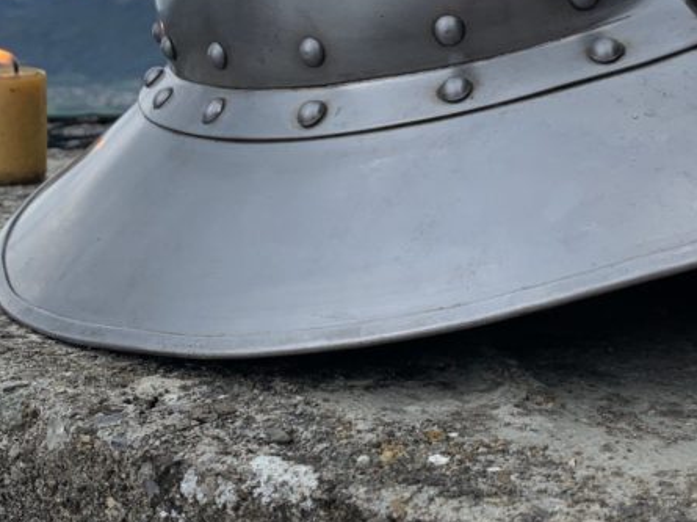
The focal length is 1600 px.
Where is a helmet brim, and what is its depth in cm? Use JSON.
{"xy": [434, 212], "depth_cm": 54.8}
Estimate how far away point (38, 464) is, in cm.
51.8
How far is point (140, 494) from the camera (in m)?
0.495
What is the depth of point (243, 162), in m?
0.605
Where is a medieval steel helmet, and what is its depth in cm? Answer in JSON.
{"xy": [442, 18], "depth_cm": 58.5}
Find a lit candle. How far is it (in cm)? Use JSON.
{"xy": [14, 123], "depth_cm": 97.1}
